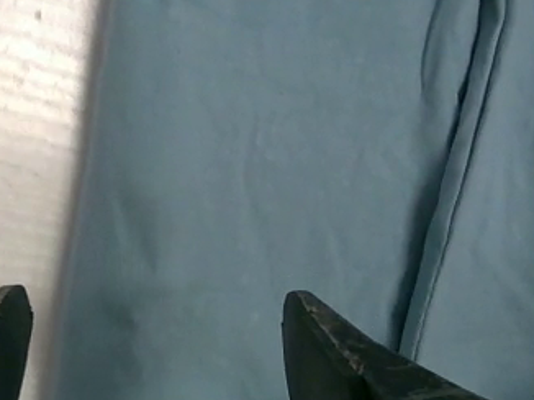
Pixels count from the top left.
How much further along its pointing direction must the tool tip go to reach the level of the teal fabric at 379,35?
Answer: 0.115 m
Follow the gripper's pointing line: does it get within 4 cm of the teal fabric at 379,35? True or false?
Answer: false
